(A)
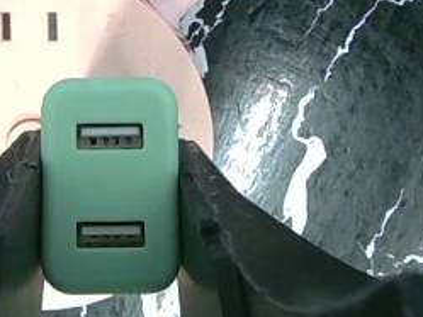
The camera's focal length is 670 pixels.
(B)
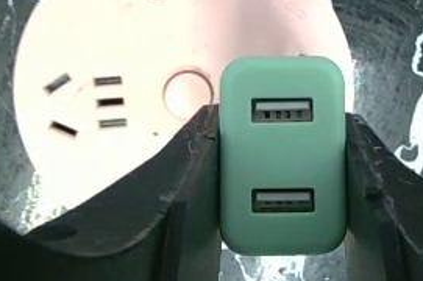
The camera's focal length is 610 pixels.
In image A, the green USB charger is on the left.
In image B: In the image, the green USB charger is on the right.
